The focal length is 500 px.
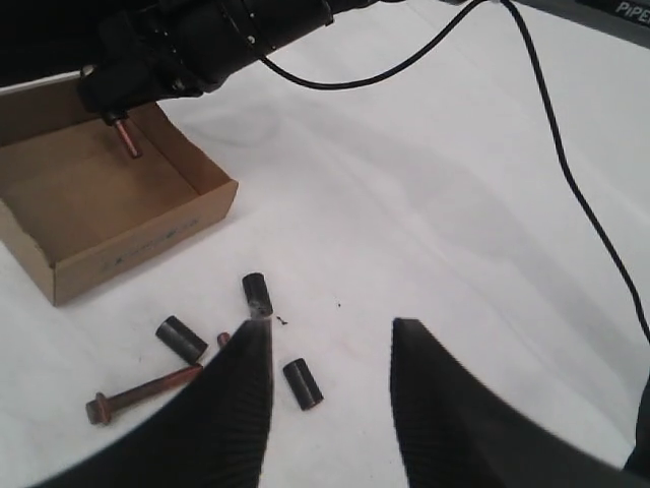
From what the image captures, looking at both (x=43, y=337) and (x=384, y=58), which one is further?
(x=384, y=58)

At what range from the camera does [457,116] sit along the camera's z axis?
678 millimetres

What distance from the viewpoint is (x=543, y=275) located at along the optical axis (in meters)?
0.556

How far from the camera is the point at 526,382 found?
18.09 inches

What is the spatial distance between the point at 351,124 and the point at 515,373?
31.3 centimetres

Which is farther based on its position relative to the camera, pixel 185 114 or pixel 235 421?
pixel 185 114

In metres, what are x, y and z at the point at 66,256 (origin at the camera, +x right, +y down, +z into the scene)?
(-0.185, 0.025, 0.362)

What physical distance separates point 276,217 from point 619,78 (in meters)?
0.638

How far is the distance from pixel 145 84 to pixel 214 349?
18.7 centimetres

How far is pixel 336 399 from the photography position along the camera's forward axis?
0.379m

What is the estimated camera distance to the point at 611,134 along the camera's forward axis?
0.752m

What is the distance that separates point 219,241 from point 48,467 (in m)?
0.193

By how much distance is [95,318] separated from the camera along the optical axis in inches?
13.56

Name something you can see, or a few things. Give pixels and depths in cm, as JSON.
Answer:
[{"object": "loose sleeves", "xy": [303, 382], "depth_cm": 36.0}]

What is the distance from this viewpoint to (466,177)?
1.987ft

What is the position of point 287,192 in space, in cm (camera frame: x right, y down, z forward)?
(-3.6, -2.8, 48.0)

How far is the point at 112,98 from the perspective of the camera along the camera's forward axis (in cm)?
30.5

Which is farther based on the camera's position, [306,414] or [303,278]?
[303,278]
